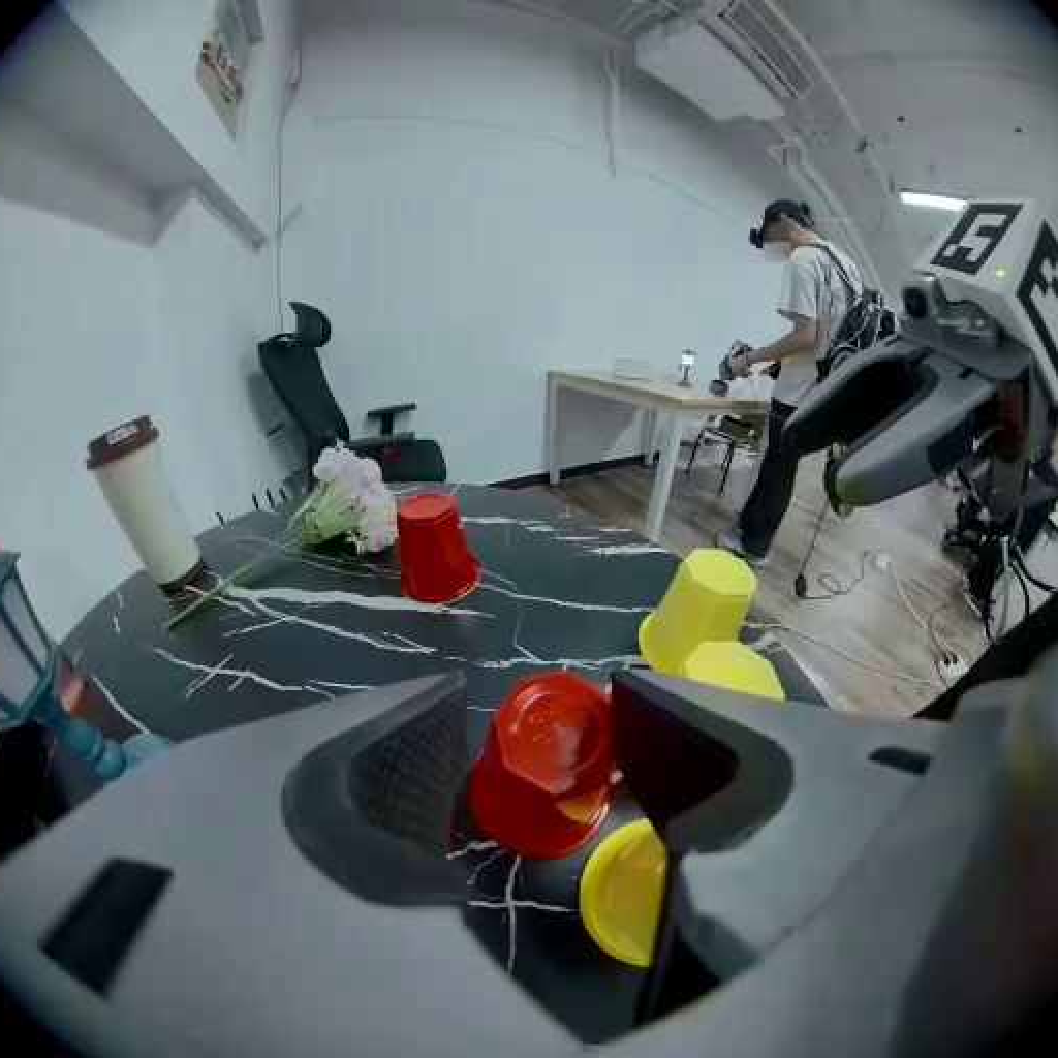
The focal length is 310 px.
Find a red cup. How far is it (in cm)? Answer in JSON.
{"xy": [439, 571], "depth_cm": 24.6}
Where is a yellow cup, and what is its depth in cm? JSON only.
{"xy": [732, 666], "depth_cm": 11.9}
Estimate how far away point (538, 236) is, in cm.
132.0
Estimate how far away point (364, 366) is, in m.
1.277
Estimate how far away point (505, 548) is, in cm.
32.3
